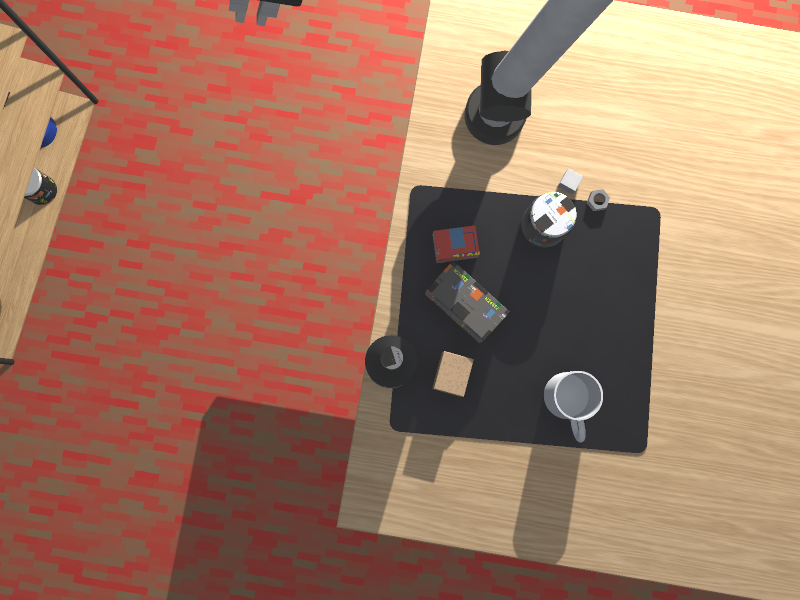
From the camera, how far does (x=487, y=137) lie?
4.931 ft

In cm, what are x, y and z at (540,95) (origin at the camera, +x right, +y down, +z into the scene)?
(24.3, -35.4, 154.7)

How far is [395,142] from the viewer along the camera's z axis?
2238 millimetres

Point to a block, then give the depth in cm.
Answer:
[570,181], 150.2 cm

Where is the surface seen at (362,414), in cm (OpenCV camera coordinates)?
(-6.2, 19.0, 148.1)

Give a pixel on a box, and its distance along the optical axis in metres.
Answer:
[466,302], 1.429 metres

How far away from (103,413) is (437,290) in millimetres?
1096

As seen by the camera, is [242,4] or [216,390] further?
[216,390]

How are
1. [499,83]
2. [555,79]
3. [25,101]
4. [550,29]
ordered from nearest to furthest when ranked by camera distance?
[550,29] < [499,83] < [555,79] < [25,101]

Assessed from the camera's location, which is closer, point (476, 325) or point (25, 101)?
point (476, 325)

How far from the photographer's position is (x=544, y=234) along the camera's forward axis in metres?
1.426

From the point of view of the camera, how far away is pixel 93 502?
2127 mm

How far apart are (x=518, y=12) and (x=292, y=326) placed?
96.3 cm

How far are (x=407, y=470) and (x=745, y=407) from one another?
1.888ft

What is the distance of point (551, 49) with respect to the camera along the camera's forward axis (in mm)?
1166

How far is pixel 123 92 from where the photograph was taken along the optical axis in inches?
88.07

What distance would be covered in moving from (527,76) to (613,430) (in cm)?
60.2

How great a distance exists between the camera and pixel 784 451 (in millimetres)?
1489

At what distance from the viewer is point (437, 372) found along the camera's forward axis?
1456mm
